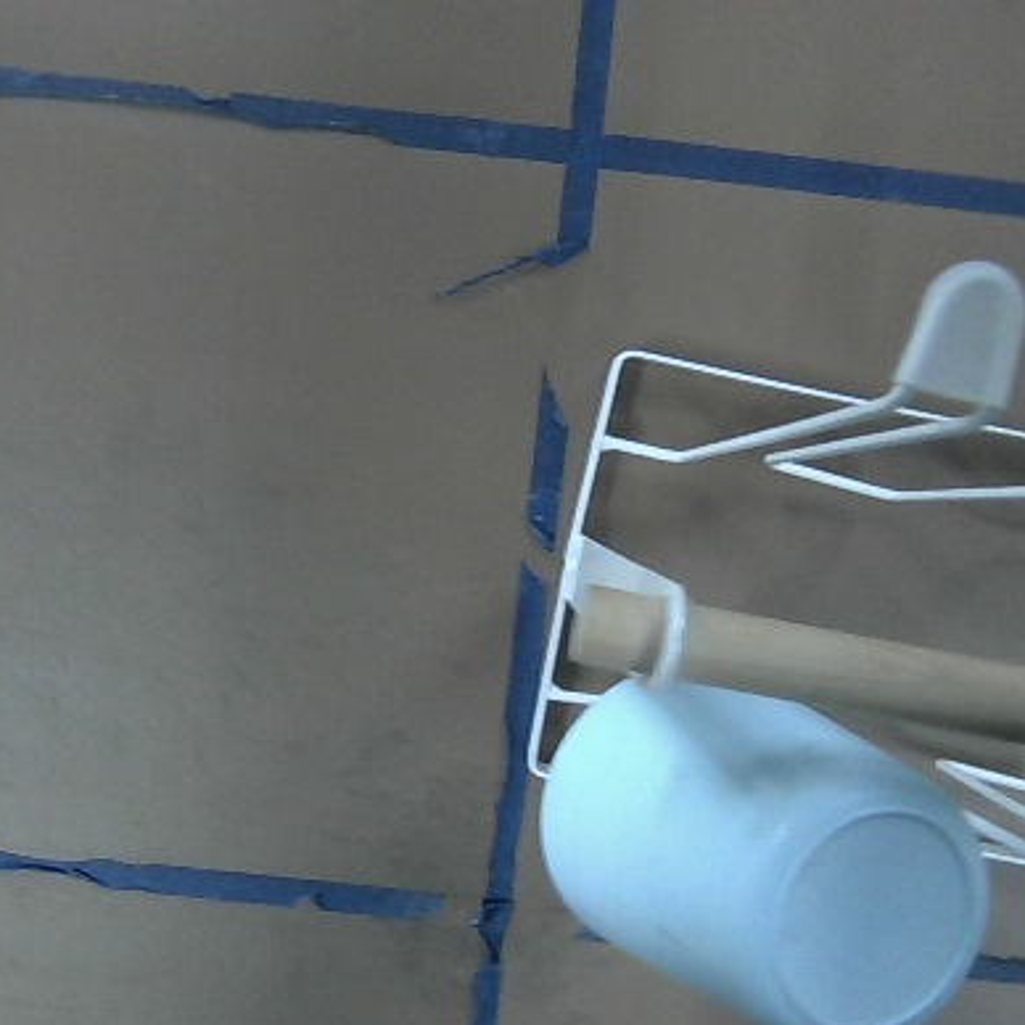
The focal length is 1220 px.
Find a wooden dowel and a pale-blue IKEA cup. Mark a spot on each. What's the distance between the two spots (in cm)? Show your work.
Wooden dowel: pixel (751, 653), depth: about 20.6 cm
Pale-blue IKEA cup: pixel (733, 838), depth: about 23.8 cm
Difference across the image: about 3.7 cm
Depth difference = 23.8 - 20.6 = 3.2 cm
Straight-line distance = sqrt(difference across the image^2 + depth difference^2) = sqrt(3.7^2 + 3.2^2) = 4.9 cm
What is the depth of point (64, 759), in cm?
38.7
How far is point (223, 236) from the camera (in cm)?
36.7
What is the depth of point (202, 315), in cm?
37.0
